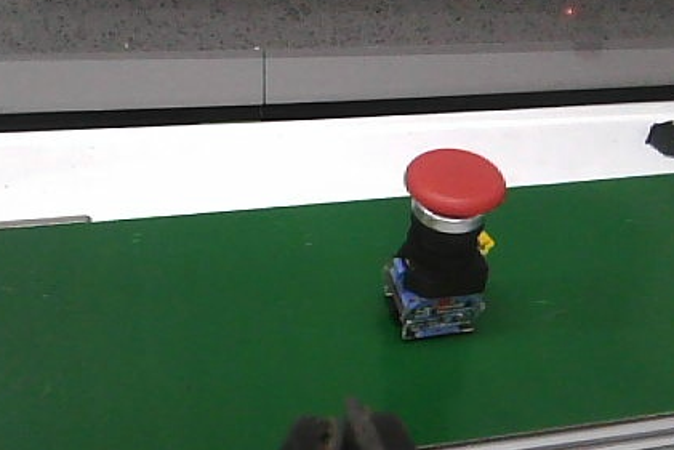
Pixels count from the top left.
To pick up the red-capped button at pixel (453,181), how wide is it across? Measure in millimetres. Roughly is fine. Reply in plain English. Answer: 35 mm, roughly.
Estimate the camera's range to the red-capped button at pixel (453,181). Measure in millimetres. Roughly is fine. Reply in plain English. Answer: Depth: 280 mm.
